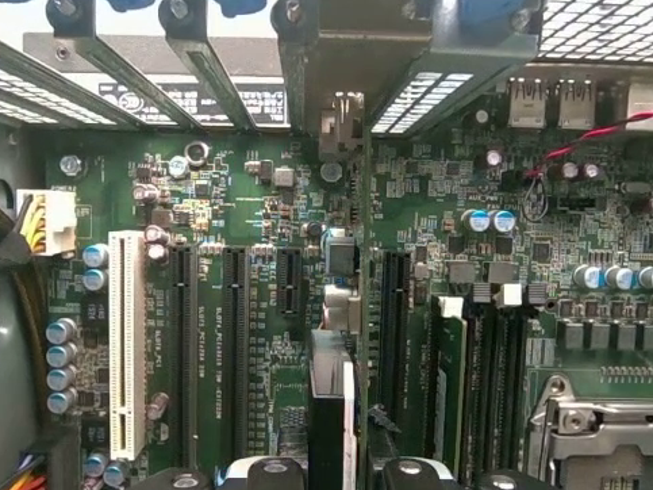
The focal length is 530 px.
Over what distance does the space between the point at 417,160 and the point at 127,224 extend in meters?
0.114

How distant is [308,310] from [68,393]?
99mm

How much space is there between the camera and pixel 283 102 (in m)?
0.204

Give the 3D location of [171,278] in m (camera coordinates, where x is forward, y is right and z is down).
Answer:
(0.202, -0.060, 0.013)

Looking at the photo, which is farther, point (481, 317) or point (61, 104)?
point (481, 317)

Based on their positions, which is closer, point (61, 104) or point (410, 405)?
point (61, 104)

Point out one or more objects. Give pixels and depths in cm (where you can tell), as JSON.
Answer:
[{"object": "green motherboard", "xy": [257, 201], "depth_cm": 20.6}, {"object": "graphics card", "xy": [331, 435], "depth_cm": 12.8}, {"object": "thin red wire", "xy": [607, 130]}]

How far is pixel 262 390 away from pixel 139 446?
2.01 inches

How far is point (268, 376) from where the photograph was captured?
0.209m

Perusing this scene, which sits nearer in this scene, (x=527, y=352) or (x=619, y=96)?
(x=619, y=96)

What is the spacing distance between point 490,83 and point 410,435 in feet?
0.469

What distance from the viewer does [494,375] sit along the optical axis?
21.0 cm

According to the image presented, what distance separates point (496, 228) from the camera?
0.665 ft

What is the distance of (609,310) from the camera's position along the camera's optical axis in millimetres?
213

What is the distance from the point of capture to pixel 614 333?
21.0 centimetres

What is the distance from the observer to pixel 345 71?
0.371ft

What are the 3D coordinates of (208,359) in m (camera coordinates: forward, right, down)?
(0.207, -0.046, 0.045)

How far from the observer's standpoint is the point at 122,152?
0.663 ft
